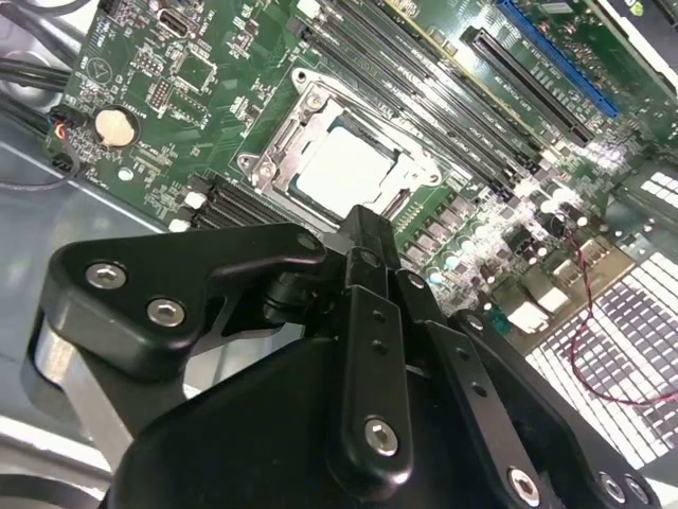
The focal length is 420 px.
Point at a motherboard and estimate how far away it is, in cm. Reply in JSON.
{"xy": [485, 122], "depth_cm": 23.2}
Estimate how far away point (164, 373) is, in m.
0.071
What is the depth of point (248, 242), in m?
0.102
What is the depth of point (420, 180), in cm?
24.4
